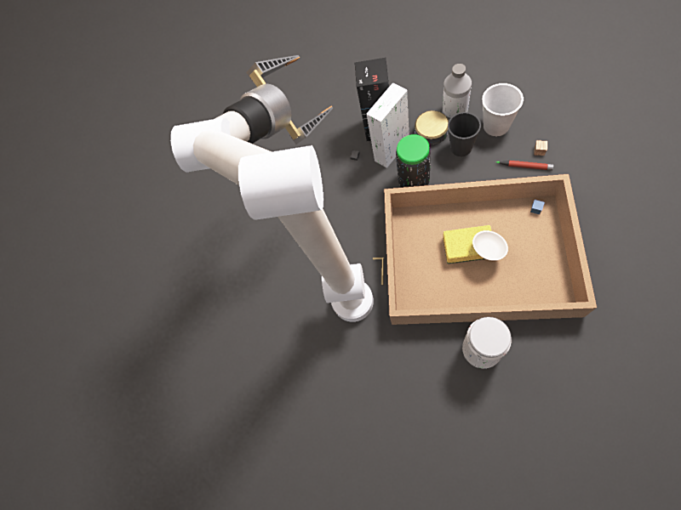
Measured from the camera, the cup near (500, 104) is 115 cm away.
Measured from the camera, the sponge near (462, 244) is 103 cm away.
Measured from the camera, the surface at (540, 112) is 117 cm away.
